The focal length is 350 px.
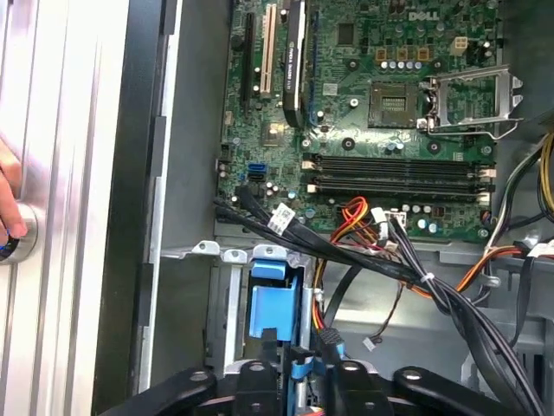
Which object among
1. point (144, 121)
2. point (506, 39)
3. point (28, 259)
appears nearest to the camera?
point (144, 121)

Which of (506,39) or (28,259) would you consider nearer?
(506,39)

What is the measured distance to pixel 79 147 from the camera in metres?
0.374

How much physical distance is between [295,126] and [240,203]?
0.277 feet

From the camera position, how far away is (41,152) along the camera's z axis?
380mm

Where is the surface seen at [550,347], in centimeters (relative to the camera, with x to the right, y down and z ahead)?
(22.0, 10.8, 27.1)

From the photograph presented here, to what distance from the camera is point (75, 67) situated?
379mm

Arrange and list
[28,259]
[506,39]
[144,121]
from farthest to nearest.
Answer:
1. [28,259]
2. [506,39]
3. [144,121]

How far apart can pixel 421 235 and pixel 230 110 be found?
0.693 feet

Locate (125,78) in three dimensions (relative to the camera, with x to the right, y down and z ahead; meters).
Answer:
(-0.077, -0.069, 0.176)

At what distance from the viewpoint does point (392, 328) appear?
0.316m

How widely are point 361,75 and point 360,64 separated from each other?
11mm

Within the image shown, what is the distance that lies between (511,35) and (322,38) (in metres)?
0.162

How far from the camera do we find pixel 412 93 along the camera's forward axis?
307 mm

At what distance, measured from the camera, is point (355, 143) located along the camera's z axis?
31.3 centimetres

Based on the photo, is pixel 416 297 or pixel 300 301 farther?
pixel 416 297

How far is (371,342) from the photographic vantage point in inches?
12.40

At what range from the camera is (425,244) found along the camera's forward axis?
0.308 metres

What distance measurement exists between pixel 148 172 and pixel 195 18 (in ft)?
0.430

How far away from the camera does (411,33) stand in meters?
0.311

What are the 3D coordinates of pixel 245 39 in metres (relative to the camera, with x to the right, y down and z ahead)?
(-0.028, -0.166, 0.329)

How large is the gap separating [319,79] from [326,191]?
0.110 metres

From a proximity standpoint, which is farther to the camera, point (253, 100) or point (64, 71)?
point (64, 71)
